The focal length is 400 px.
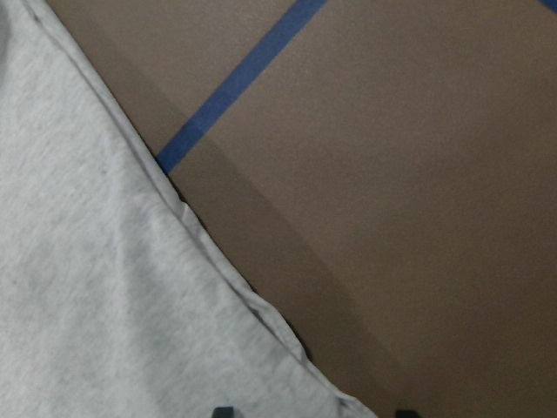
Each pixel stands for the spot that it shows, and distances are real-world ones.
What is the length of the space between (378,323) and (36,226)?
0.161 metres

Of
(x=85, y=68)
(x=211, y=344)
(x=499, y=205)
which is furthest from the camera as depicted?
(x=85, y=68)

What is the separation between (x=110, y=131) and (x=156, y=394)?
0.372 ft

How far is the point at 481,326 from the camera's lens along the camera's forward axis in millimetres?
139

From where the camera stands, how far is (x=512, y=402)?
135 mm

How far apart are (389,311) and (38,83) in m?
0.193

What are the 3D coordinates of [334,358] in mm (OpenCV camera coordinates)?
(21, 57, 153)

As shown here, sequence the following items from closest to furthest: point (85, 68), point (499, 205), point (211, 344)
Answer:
point (499, 205)
point (211, 344)
point (85, 68)

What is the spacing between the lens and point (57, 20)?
0.197 metres

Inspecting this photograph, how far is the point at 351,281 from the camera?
15.3 centimetres

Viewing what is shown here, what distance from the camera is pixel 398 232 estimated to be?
0.488 feet

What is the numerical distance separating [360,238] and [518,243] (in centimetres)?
5.3

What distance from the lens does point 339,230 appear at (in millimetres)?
155

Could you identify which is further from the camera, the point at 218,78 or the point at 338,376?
the point at 218,78

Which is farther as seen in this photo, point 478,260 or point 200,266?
point 200,266

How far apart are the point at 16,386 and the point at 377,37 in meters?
0.228

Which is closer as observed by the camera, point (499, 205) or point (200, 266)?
point (499, 205)

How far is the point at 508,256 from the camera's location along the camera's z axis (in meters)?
0.138

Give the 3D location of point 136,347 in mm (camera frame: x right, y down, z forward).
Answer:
(-60, 59, 169)

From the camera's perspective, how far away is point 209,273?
0.164m

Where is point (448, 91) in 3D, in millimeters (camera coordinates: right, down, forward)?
(62, -42, 147)

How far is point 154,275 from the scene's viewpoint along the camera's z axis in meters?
0.169

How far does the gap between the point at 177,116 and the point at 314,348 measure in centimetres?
11.4
